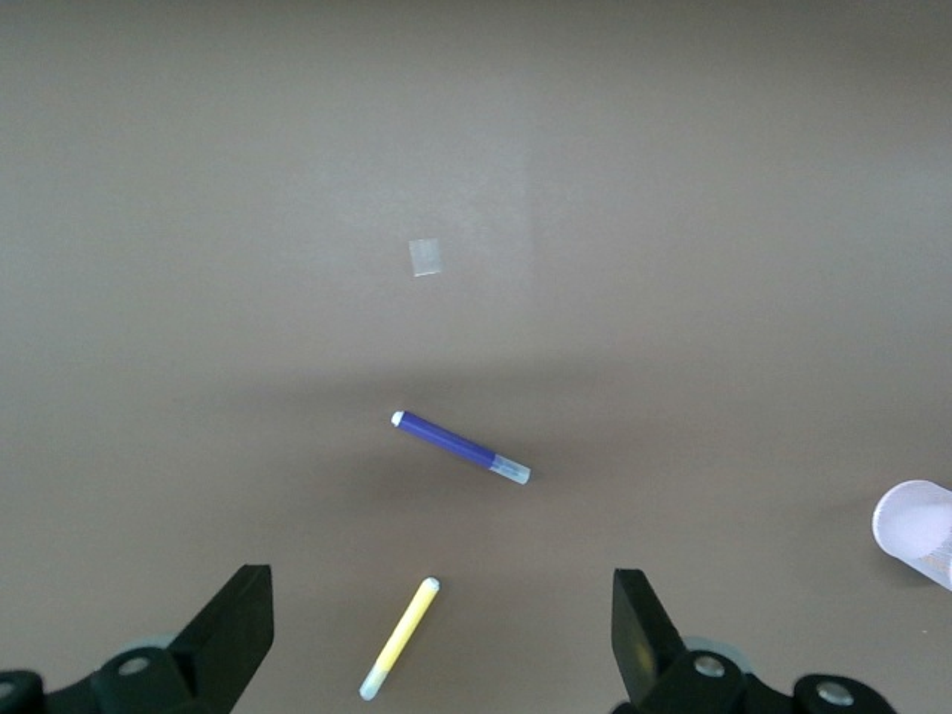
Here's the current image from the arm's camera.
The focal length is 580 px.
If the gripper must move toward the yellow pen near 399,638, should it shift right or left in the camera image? left
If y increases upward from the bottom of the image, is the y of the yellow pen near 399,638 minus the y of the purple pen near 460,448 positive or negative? negative
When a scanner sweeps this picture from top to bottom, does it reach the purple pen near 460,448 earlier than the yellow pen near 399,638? yes
